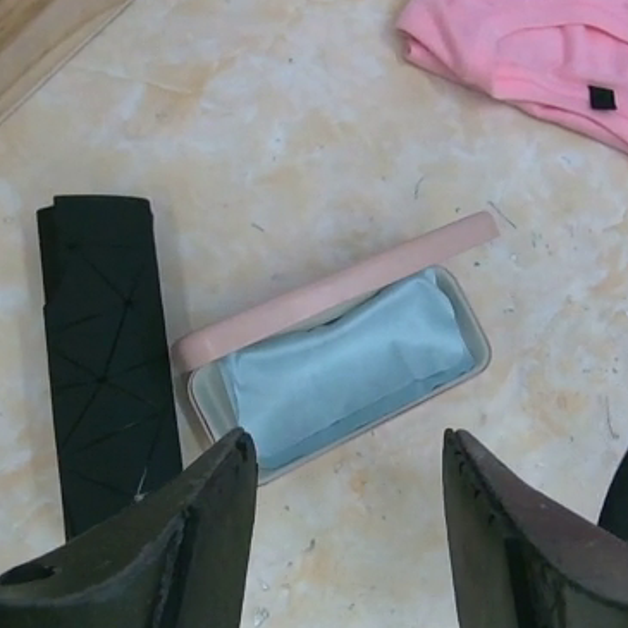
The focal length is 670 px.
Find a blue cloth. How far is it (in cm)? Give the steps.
Position in the image: (312, 386)
Edges: (237, 419), (457, 323)
Size in pixels = sqrt((457 - 237)^2 + (419 - 323)^2) = 240 px
Actual size ≈ 13.4 cm
Distance = focal length * actual size / size in pixels = 670 * 13.4 / 240 = 37.4 cm
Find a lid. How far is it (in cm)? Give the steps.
Position in the image: (277, 315)
Edges: (174, 359), (492, 220)
Size in pixels = sqrt((492 - 174)^2 + (359 - 220)^2) = 347 px
Actual size ≈ 16.0 cm
Distance = focal length * actual size / size in pixels = 670 * 16.0 / 347 = 30.9 cm
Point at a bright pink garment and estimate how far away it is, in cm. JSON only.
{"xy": [530, 24], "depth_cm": 43.5}
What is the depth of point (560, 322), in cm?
41.2
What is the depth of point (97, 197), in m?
0.320
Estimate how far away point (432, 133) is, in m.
0.417
